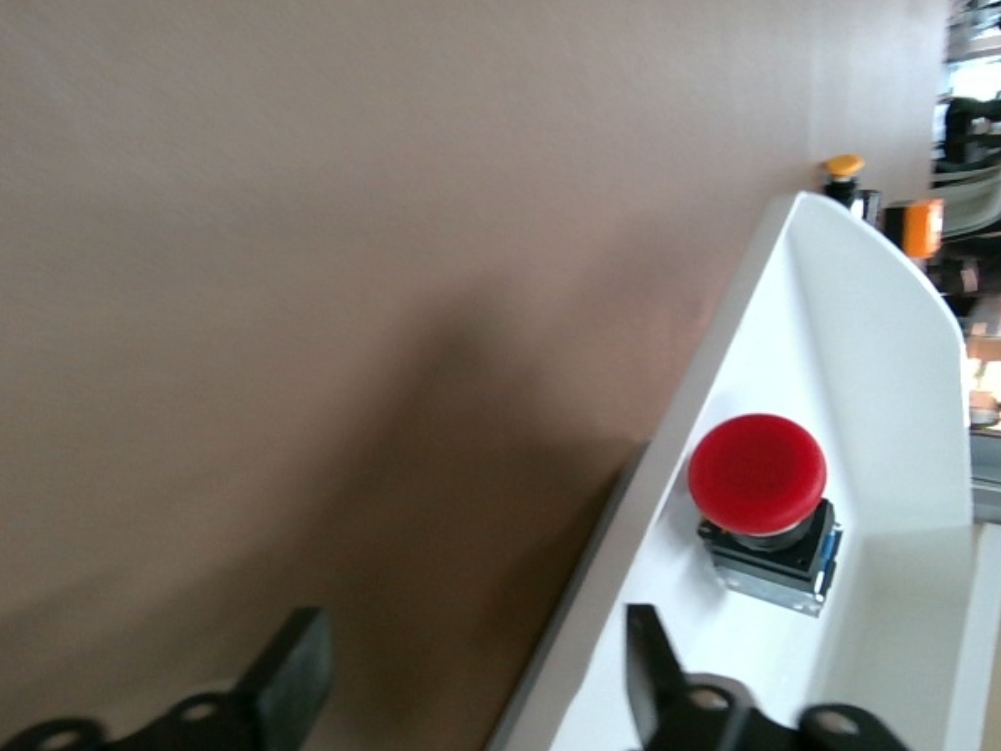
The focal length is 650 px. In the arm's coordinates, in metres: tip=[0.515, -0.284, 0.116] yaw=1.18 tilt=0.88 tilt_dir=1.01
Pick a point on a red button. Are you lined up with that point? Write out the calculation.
Red button: at (758, 469)
Going straight down, the gripper lands at: (240, 510)
Offset right in the image ≈ 0.075 m
Offset up in the image ≈ 0.030 m
Image right, in the arm's axes = (cos(yaw), sin(yaw)) = (cos(1.18), sin(1.18)) = (0.381, 0.925)
Image up, in the arm's axes = (-sin(yaw), cos(yaw)) = (-0.925, 0.381)
Move = offset right × image right + offset up × image up = 0.075 × (0.381, 0.925) + 0.030 × (-0.925, 0.381) = (0.001, 0.081) m
New position = tip + move = (0.515, -0.284) + (0.001, 0.081) = (0.516, -0.203) m
Distance to move = √(0.001² + 0.081²) = 0.081 m
Lined up (within 0.02 m)? 0.081 ≥ 0.02, so no
